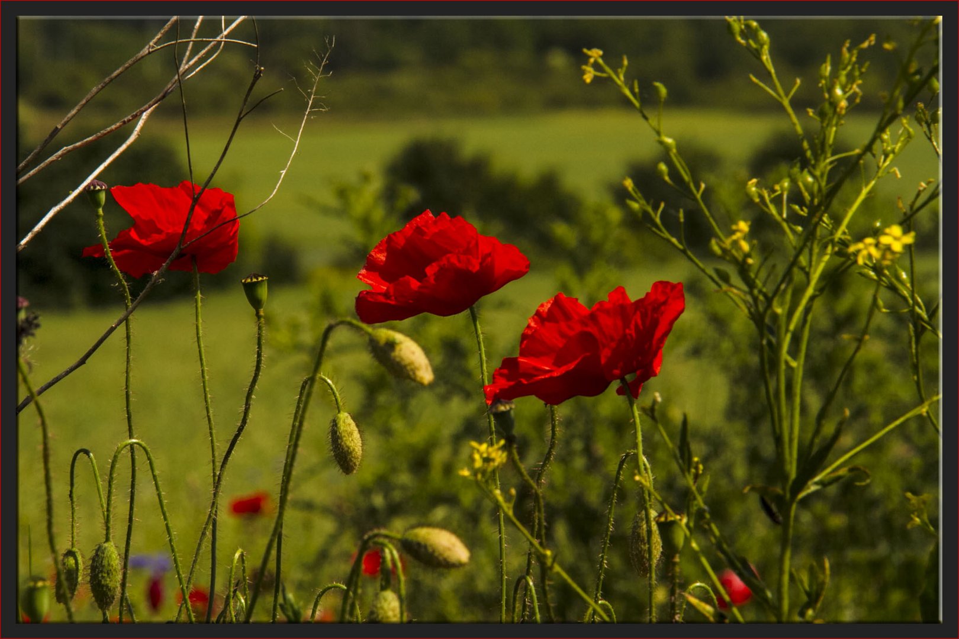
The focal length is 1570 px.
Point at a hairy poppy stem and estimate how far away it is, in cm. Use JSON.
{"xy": [128, 402], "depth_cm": 57.9}
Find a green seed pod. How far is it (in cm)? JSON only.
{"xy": [434, 547], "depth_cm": 54.1}
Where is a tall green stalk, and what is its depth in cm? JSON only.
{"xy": [496, 474], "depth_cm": 57.5}
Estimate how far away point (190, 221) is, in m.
0.589
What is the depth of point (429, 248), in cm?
58.4
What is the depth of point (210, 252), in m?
0.591
